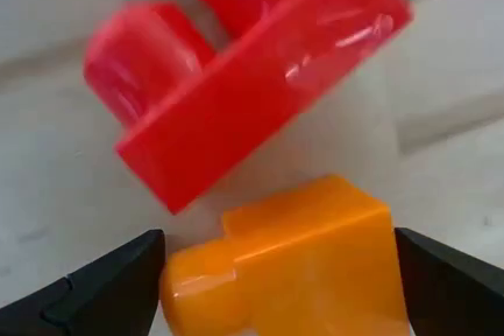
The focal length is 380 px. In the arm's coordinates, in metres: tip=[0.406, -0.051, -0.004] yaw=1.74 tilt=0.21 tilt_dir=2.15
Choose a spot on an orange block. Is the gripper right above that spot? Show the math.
Orange block: at (300, 273)
Spot straight below the gripper: (280, 243)
Error right in the image ≈ -0.001 m
Error up in the image ≈ 0.003 m
Image right, in the arm's axes = (cos(yaw), sin(yaw)) = (cos(1.74), sin(1.74)) = (-0.168, 0.986)
Image up, in the arm's axes = (-sin(yaw), cos(yaw)) = (-0.986, -0.168)
Move = error right × image right + error up × image up = -0.001 × (-0.168, 0.986) + 0.003 × (-0.986, -0.168) = (-0.003, -0.001) m
Goal = tip + move = (0.406, -0.051) + (-0.003, -0.001) = (0.403, -0.052) m
Distance to move = √((-0.003)² + (-0.001)²) = 0.003 m
Lined up (within 0.02 m)? 0.003 < 0.02, so yes
